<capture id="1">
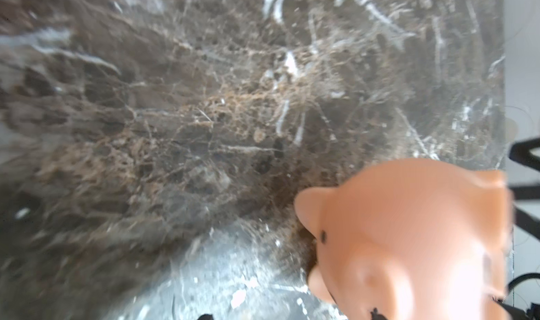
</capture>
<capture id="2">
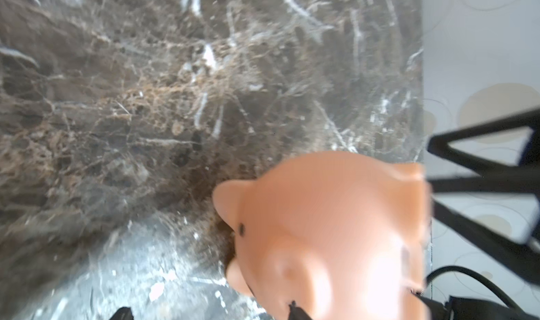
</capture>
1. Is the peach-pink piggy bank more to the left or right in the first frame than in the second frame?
Right.
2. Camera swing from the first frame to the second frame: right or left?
Right.
